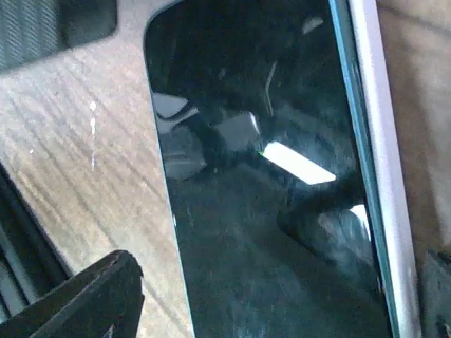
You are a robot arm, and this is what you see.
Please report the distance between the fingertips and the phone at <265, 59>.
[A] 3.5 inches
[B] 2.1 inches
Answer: [B]
